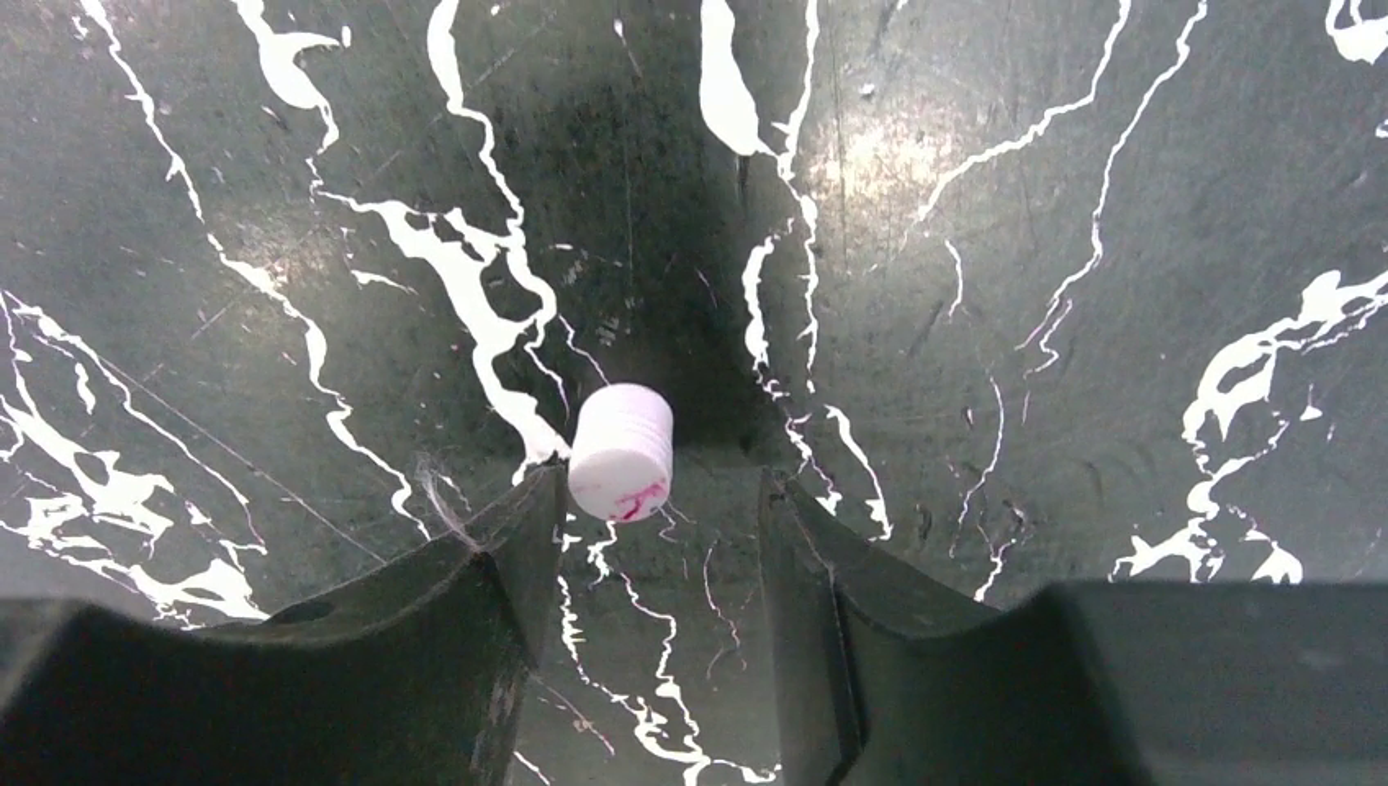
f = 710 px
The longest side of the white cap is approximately 1.1 inches.
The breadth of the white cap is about 0.8 inches.
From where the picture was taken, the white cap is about 5.3 inches away.
